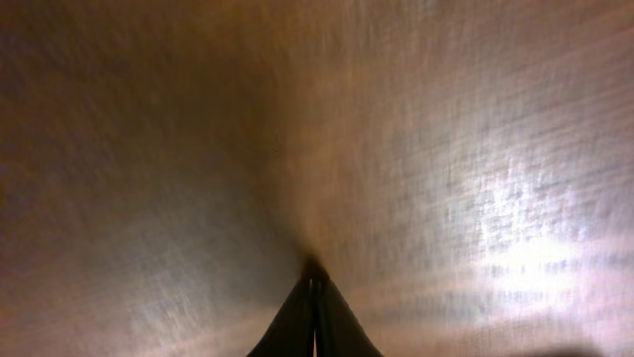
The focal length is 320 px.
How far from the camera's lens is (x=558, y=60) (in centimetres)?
7.1

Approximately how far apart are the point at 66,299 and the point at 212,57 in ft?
0.293

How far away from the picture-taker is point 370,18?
0.069 meters

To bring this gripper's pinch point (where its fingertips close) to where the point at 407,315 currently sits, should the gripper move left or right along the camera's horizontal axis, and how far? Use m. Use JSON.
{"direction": "right", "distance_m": 0.029}

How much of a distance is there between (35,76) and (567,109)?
12.5 centimetres

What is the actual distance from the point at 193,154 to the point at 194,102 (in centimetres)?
1.3

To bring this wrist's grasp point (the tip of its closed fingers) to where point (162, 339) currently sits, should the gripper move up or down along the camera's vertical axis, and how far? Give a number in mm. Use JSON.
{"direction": "down", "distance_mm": 19}

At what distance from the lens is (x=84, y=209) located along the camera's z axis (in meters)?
0.087

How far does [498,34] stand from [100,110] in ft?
0.306

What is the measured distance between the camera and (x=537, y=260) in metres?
0.091

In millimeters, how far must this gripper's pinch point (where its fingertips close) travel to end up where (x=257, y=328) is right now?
24

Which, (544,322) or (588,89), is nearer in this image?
(588,89)

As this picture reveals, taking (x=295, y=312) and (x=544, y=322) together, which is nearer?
(x=295, y=312)

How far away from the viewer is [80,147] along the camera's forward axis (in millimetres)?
81

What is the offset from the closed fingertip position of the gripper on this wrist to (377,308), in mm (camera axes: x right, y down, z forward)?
(20, 5, 4)

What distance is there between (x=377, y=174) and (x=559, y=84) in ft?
0.150

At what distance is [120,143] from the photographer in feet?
0.263

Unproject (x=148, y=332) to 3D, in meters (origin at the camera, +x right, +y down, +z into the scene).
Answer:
(-0.054, 0.051, 0.104)

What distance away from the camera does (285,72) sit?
2.87 inches

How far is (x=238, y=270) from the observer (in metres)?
0.094

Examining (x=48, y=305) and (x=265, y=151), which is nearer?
(x=265, y=151)

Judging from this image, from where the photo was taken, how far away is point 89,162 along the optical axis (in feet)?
0.269

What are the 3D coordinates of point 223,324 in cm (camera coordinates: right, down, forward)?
(-2.9, 4.7, 10.2)

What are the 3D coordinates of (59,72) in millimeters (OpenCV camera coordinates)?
(-59, -24, 74)

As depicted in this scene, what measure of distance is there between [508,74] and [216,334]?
111 millimetres
